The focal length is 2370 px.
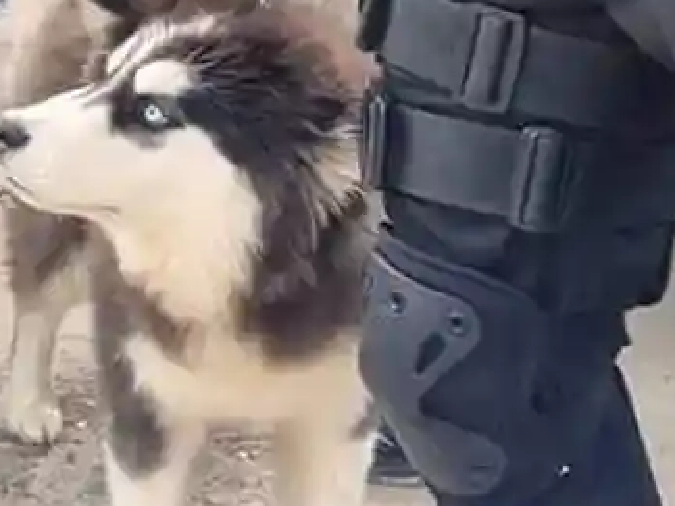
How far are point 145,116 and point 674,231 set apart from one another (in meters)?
0.69

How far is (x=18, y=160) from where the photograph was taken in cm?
238

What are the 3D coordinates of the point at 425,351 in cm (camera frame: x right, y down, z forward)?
(6, 7, 170)

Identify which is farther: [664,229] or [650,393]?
[650,393]

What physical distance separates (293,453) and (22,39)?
72 centimetres

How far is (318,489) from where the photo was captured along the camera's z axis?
2610 millimetres

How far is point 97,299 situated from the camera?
2.67 meters

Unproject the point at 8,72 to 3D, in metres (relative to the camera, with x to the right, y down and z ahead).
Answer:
(-0.42, -0.23, 3.03)

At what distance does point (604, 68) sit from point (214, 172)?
2.57ft

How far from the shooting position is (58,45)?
2.83m

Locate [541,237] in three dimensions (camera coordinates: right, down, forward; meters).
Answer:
(0.15, -0.01, 1.70)

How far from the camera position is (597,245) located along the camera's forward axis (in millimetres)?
1741

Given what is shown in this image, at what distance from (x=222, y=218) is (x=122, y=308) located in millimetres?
218

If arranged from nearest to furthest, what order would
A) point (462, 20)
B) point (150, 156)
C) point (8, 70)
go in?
point (462, 20)
point (150, 156)
point (8, 70)

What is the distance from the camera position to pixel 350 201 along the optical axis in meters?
2.42

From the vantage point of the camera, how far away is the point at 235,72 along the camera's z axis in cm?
237

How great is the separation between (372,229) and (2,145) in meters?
0.39

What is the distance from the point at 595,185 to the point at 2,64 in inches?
59.9

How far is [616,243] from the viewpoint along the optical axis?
1760mm

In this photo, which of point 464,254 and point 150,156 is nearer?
point 464,254

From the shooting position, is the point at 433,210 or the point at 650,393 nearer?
the point at 433,210

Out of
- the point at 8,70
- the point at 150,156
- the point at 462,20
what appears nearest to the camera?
the point at 462,20

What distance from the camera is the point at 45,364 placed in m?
3.18
